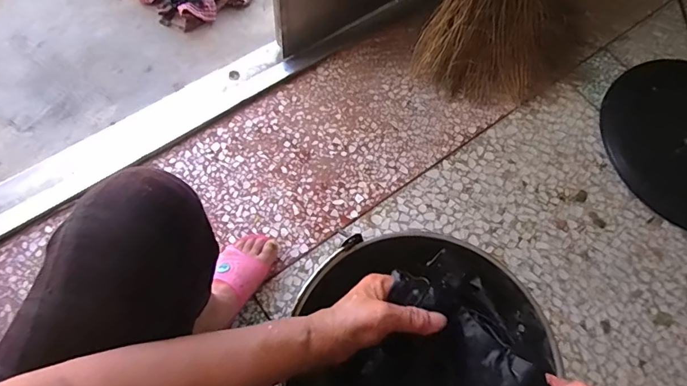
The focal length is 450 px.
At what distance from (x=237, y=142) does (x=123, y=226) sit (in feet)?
1.918

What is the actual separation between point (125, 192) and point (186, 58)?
751 millimetres

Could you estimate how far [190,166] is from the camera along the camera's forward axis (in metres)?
0.899

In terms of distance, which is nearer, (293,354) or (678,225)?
(293,354)

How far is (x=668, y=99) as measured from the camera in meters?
0.979

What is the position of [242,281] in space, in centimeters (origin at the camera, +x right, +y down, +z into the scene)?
(-17.0, 14.8, 75.0)

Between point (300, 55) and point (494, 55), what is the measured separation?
0.428 m

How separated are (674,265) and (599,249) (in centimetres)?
15.0

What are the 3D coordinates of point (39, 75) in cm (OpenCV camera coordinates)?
(-65.2, -25.3, 95.2)

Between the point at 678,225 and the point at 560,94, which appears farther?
the point at 560,94

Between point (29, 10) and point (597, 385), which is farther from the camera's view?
point (29, 10)

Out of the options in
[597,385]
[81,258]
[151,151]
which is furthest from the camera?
[151,151]

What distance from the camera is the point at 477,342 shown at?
1.293 ft

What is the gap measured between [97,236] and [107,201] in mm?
30

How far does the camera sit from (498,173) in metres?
0.933

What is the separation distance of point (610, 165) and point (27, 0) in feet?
4.508

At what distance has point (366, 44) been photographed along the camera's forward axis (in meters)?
1.038

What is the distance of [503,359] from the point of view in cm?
37.9

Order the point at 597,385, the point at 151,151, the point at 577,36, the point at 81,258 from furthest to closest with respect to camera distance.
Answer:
the point at 577,36 → the point at 151,151 → the point at 597,385 → the point at 81,258

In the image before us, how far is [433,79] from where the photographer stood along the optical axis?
988 mm

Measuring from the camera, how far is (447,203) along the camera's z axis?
90.0 centimetres

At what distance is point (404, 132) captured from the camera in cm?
95.5

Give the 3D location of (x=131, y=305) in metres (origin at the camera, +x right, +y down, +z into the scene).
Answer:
(-0.187, 0.099, 0.392)
